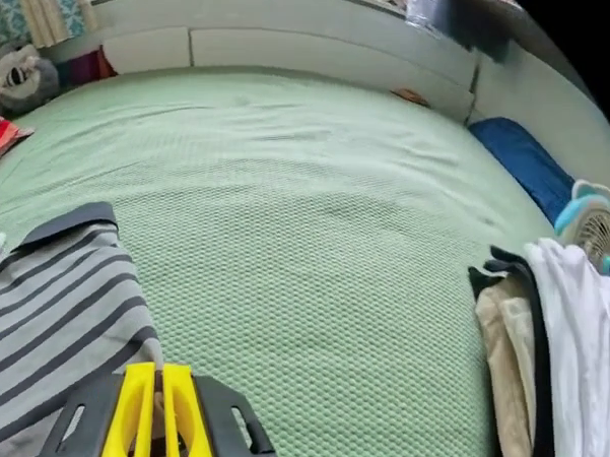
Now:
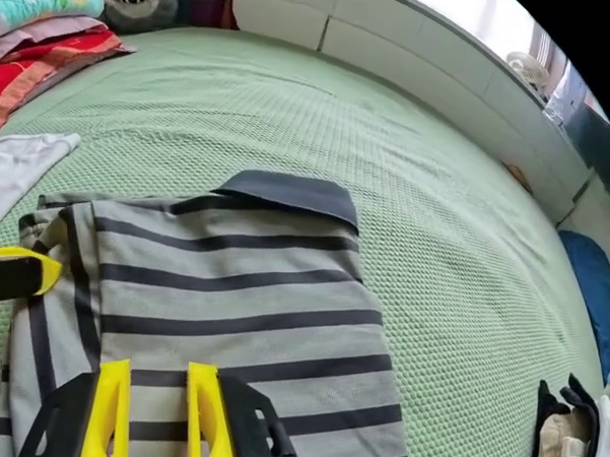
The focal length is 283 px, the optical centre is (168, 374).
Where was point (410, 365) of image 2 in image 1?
[306, 311]
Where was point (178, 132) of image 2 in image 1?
[77, 204]
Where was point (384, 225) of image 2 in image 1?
[257, 210]
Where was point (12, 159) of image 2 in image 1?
out of view
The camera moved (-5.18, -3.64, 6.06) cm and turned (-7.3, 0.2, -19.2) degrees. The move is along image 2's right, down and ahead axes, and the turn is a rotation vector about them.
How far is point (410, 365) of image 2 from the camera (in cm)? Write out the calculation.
Match in image 1: (306, 311)
Lens distortion: too large to triangulate
Estimated depth ≈ 18.8 cm
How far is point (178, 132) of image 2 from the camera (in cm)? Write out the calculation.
Match in image 1: (77, 204)
Lens distortion: too large to triangulate
Estimated depth ≈ 27.2 cm
